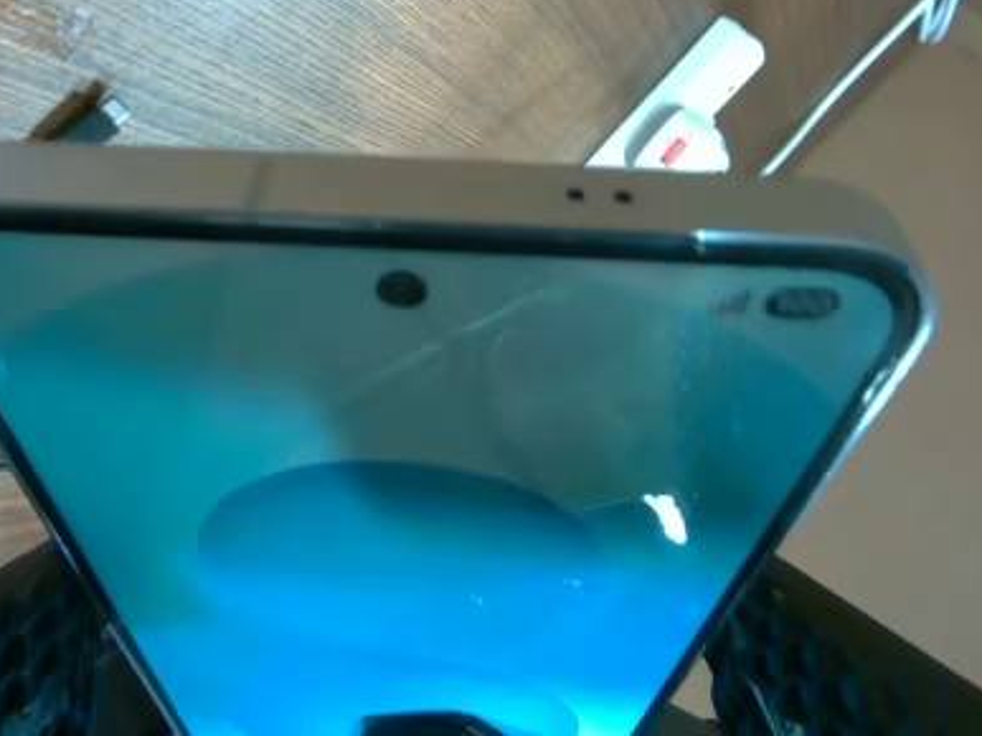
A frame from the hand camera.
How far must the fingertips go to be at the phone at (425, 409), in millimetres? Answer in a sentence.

Measured from the fingertips, the phone at (425, 409) is 39 mm away.

